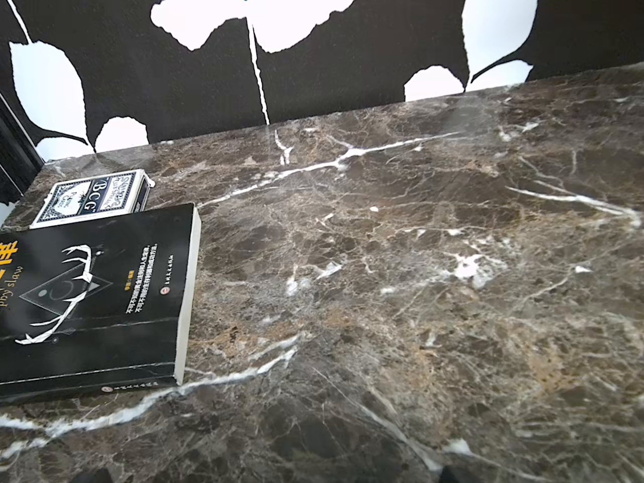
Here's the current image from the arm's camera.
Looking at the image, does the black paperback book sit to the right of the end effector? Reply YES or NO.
NO.
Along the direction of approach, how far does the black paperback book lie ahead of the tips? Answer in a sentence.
In the gripper's forward direction, the gap from the tips to the black paperback book measures 13.2 centimeters.
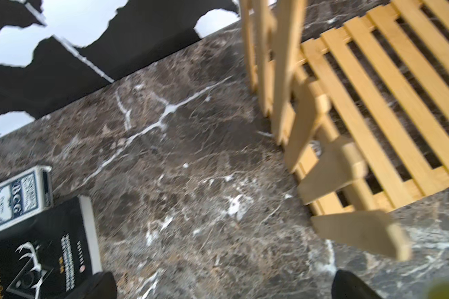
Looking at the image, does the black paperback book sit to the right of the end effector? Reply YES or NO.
NO.
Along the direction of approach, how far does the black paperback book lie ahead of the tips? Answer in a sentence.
In the gripper's forward direction, the gap from the tips to the black paperback book measures 13.5 centimeters.
